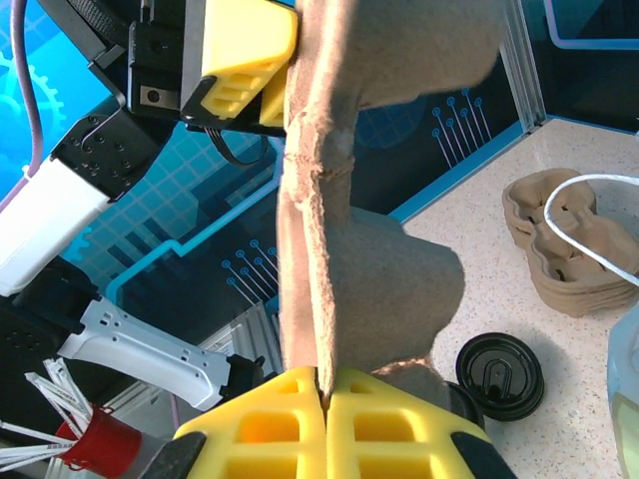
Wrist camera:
Input: depth from camera for the pulp at [329, 240]
[inches] Roughly is fine. Digits only.
Output: 3
Input: depth from camera for pixel [321, 420]
[inches] Roughly is fine. Digits only.
Output: 3
Input: depth from camera for pixel [175, 389]
[inches] Roughly is fine. Digits only.
Output: 19
Input: depth from camera for pixel [252, 315]
[inches] Roughly is fine. Digits only.
Output: 34
Input: depth from camera for pixel [402, 335]
[inches] Roughly is fine. Digits only.
Output: 4
Input: depth from camera for pixel [141, 109]
[inches] Roughly is fine. Digits only.
Output: 8
Input: What's the z-distance of pixel [309, 176] from the camera (inches)? Roughly is fine. Digits only.
Output: 3
Input: Tell me the distance between pixel [252, 315] and pixel [247, 430]. [inches] Roughly is fine. Digits only.
Output: 32
